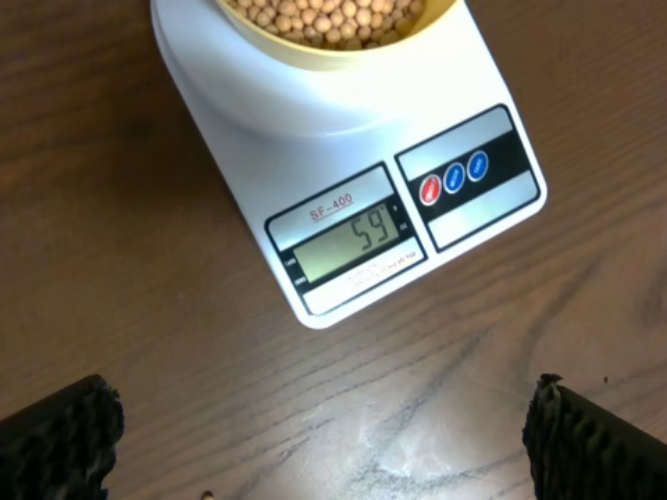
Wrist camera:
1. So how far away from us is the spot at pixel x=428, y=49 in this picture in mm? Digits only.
224
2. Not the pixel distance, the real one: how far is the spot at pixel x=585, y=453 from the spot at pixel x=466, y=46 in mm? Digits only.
208
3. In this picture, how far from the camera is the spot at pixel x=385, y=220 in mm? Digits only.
228
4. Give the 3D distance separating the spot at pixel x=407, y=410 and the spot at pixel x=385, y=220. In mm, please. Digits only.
105
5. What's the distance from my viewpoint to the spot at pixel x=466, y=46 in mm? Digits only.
232
